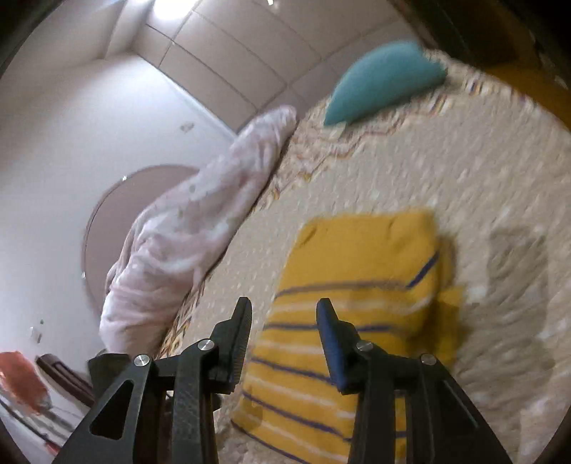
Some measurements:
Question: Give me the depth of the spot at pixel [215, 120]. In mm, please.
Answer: Roughly 1933 millimeters from the viewpoint.

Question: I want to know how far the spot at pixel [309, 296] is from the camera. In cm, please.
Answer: Around 22.9 centimeters.

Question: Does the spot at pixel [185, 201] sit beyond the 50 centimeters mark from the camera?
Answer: Yep

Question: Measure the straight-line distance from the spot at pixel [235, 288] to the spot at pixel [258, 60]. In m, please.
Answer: Just about 1.987 meters.

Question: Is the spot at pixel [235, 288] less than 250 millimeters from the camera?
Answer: Nope

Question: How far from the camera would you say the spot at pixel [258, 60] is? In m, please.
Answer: It's about 1.424 meters away.

